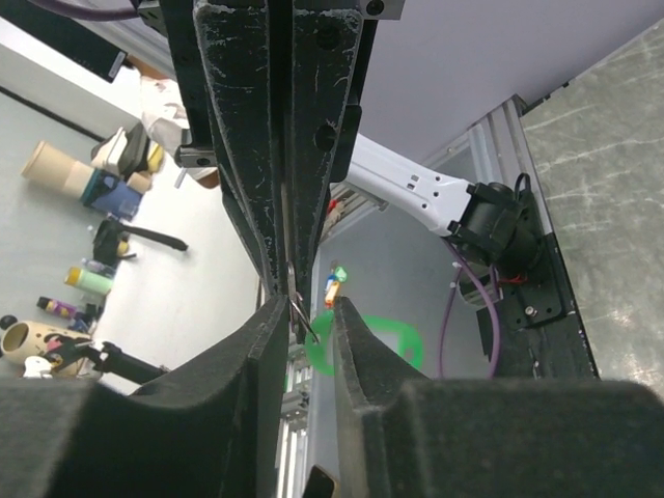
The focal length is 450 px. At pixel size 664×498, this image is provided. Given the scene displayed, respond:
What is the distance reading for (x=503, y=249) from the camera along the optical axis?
1.711 ft

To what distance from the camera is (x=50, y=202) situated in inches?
104.02

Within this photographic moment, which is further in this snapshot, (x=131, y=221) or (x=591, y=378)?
(x=131, y=221)

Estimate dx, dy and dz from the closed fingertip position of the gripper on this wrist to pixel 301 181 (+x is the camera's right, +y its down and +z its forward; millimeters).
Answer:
(-3, -42, 10)

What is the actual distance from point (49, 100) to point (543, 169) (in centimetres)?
324.7

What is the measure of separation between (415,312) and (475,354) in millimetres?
141

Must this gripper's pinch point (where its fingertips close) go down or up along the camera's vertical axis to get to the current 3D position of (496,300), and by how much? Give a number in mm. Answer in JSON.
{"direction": "down", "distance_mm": 51}

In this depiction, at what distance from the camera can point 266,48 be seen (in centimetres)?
13.6

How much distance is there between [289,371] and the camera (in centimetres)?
93.1

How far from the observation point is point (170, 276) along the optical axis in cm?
262.7

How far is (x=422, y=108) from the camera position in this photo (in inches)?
30.61

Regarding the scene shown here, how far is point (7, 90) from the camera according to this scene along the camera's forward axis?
2835 mm

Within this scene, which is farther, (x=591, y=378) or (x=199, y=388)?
(x=591, y=378)

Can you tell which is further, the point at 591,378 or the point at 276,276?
the point at 591,378

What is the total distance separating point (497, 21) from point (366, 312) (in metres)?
0.507

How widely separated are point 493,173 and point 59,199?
2749 mm

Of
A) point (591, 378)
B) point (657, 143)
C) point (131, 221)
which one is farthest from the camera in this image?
point (131, 221)

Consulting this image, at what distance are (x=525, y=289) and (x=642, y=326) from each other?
13.8 centimetres

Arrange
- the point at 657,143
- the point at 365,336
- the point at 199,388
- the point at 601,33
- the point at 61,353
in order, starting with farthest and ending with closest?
the point at 61,353
the point at 601,33
the point at 657,143
the point at 365,336
the point at 199,388

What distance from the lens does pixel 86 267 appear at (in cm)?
244.6

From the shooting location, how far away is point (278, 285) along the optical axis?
0.165 meters

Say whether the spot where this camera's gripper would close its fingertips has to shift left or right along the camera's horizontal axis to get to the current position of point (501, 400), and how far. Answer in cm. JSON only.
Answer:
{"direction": "right", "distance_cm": 2.0}

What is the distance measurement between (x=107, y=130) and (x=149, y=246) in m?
1.051

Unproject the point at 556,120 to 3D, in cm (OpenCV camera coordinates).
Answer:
(33.0, -18.8, 66.0)

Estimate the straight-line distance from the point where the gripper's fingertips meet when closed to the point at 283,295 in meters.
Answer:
0.010

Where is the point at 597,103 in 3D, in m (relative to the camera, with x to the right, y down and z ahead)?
(0.365, -0.201, 0.618)

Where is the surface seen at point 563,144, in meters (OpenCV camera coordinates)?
(0.326, -0.147, 0.634)
